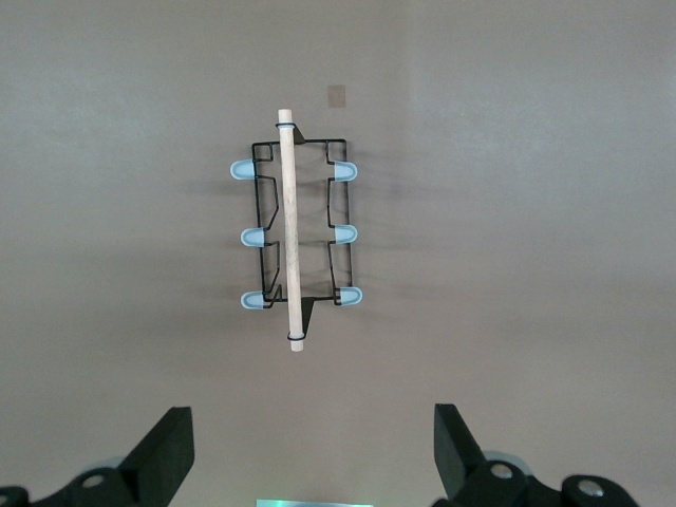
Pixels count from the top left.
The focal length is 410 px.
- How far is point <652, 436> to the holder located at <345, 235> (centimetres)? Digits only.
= 62.3
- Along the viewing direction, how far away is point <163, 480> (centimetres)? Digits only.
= 12.6
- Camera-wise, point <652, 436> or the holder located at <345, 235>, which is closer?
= holder located at <345, 235>
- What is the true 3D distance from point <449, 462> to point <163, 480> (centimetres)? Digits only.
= 9.0
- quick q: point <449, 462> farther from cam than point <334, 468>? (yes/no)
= No
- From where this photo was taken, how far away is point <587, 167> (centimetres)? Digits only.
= 58.1
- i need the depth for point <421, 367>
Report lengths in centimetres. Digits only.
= 63.1
